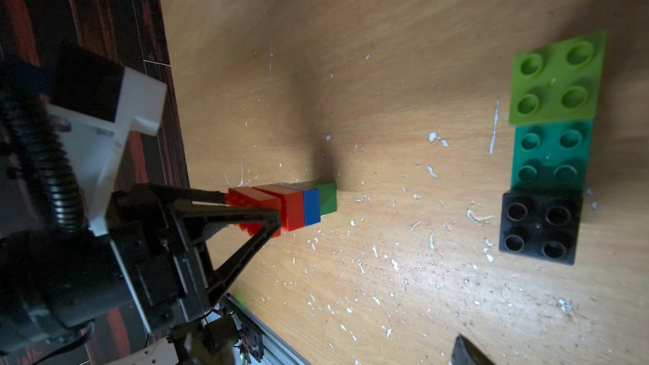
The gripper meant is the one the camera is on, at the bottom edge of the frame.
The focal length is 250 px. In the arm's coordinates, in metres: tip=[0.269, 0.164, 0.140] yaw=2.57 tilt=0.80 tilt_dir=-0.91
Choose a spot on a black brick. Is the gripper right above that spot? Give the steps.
Black brick: pixel (538, 224)
Where the gripper would land: (460, 254)
Offset right in the image ≈ 0.046 m
Offset up in the image ≈ 0.039 m
Image right, in the arm's axes = (cos(yaw), sin(yaw)) = (cos(2.57), sin(2.57)) = (-0.841, 0.541)
Image up, in the arm's axes = (-sin(yaw), cos(yaw)) = (-0.541, -0.841)
Move = offset right * image right + offset up * image up = 0.046 * (-0.841, 0.541) + 0.039 * (-0.541, -0.841) = (-0.060, -0.008) m
New position = tip + move = (0.269, 0.164) + (-0.060, -0.008) = (0.209, 0.156) m
Length of the move = sqrt((-0.060)^2 + (-0.008)^2) = 0.061 m
Lined up (within 0.02 m)? 0.061 >= 0.02, so no
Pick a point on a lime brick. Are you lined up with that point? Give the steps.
Lime brick: pixel (556, 79)
Where the gripper would land: (460, 254)
Offset right in the image ≈ 0.044 m
Offset up in the image ≈ 0.101 m
Image right, in the arm's axes = (cos(yaw), sin(yaw)) = (cos(2.57), sin(2.57)) = (-0.841, 0.541)
Image up, in the arm's axes = (-sin(yaw), cos(yaw)) = (-0.541, -0.841)
Move = offset right * image right + offset up * image up = 0.044 * (-0.841, 0.541) + 0.101 * (-0.541, -0.841) = (-0.092, -0.061) m
New position = tip + move = (0.269, 0.164) + (-0.092, -0.061) = (0.177, 0.103) m
Length of the move = sqrt((-0.092)^2 + (-0.061)^2) = 0.110 m
Lined up (within 0.02 m)? 0.110 >= 0.02, so no
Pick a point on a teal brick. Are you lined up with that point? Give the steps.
Teal brick: pixel (550, 154)
Where the gripper would land: (460, 254)
Offset right in the image ≈ 0.044 m
Offset up in the image ≈ 0.070 m
Image right, in the arm's axes = (cos(yaw), sin(yaw)) = (cos(2.57), sin(2.57)) = (-0.841, 0.541)
Image up, in the arm's axes = (-sin(yaw), cos(yaw)) = (-0.541, -0.841)
Move = offset right * image right + offset up * image up = 0.044 * (-0.841, 0.541) + 0.070 * (-0.541, -0.841) = (-0.075, -0.035) m
New position = tip + move = (0.269, 0.164) + (-0.075, -0.035) = (0.194, 0.129) m
Length of the move = sqrt((-0.075)^2 + (-0.035)^2) = 0.083 m
Lined up (within 0.02 m)? 0.083 >= 0.02, so no
